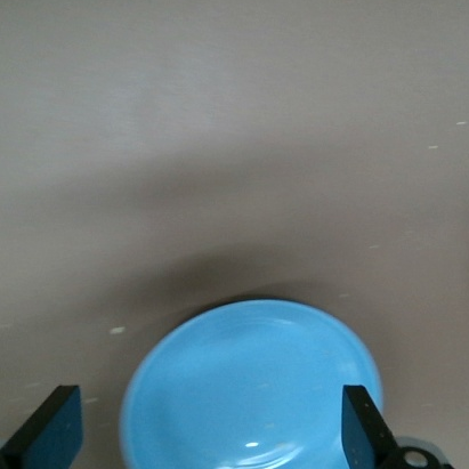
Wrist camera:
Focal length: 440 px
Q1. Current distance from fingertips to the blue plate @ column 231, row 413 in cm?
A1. 21.1 cm

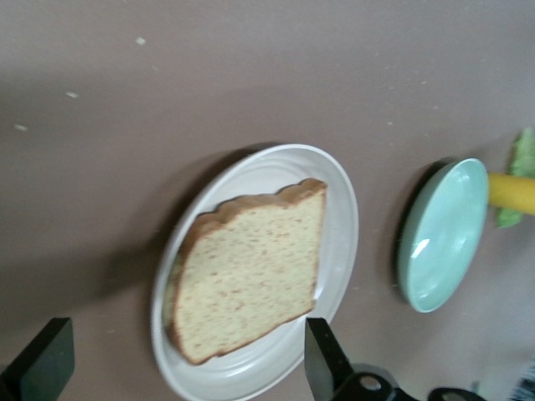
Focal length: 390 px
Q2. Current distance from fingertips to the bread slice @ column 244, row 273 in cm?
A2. 11.7 cm

